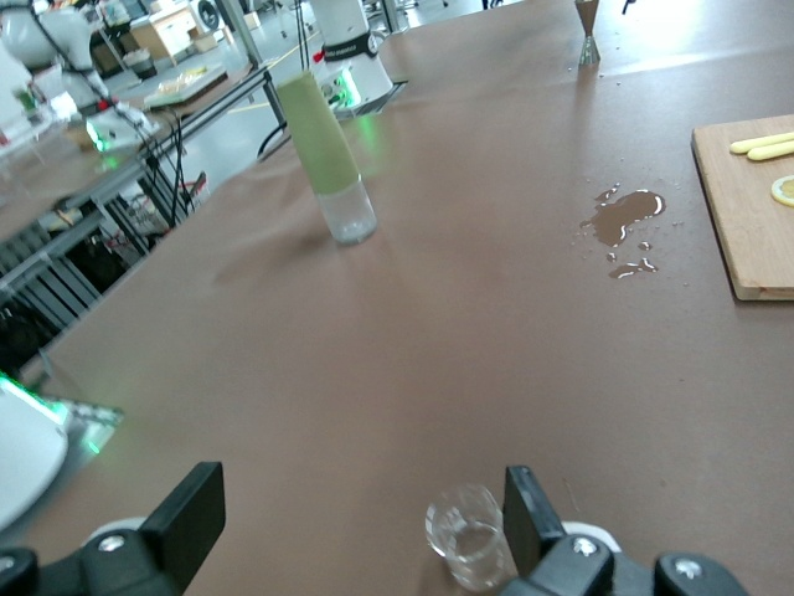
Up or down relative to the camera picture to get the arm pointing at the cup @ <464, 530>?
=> down
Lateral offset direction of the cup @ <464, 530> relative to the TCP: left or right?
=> right
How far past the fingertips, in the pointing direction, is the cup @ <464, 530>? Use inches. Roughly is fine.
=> roughly 7 in
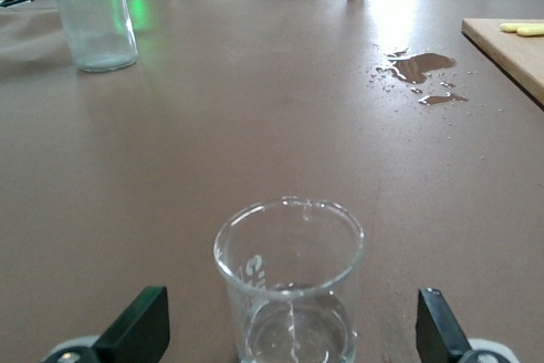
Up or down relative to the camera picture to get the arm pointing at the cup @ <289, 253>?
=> up
